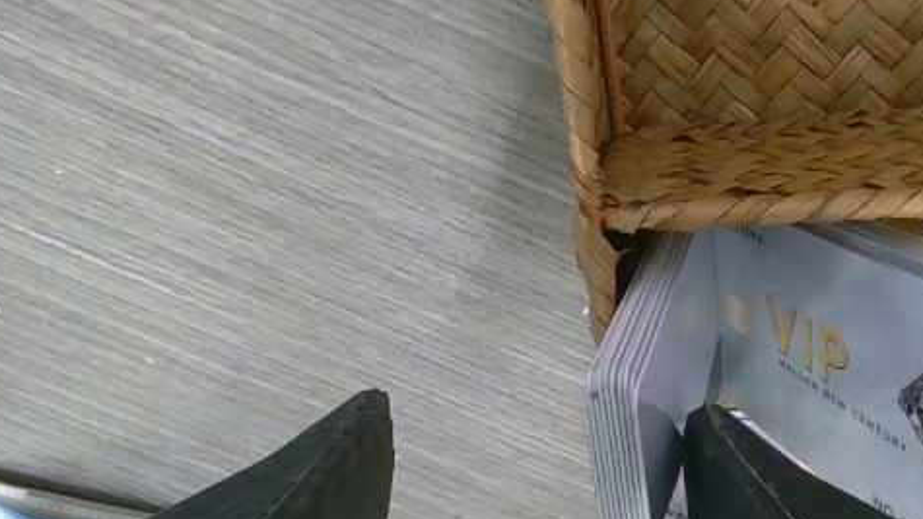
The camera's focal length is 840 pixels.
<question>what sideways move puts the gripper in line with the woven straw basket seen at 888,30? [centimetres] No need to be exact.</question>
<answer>right: 7 cm</answer>
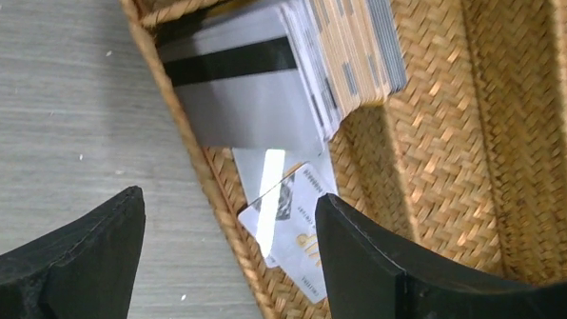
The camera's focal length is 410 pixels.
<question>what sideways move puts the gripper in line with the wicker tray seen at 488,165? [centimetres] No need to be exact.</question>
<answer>right: 16 cm</answer>
